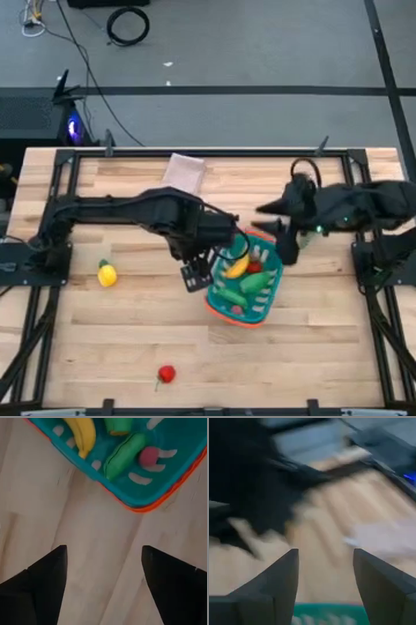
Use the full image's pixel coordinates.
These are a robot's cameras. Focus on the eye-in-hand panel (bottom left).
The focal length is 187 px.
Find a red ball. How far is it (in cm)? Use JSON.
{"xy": [149, 456], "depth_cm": 28.9}
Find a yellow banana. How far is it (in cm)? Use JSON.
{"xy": [81, 434], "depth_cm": 26.6}
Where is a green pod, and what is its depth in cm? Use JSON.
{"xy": [124, 455], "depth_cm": 28.6}
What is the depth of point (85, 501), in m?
0.318
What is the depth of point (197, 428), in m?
0.241
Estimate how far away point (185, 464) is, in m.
0.233
